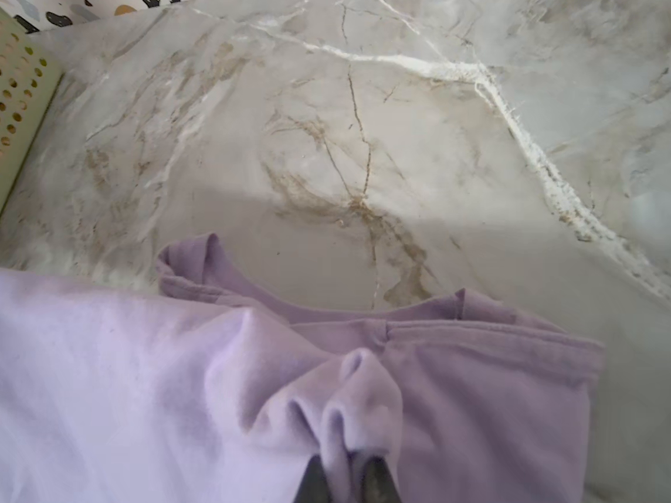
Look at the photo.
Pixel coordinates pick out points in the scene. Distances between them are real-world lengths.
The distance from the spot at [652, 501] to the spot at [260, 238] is 211 millimetres.
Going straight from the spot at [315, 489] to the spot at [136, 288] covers 242 millimetres.
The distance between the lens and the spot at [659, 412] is 136 millimetres.
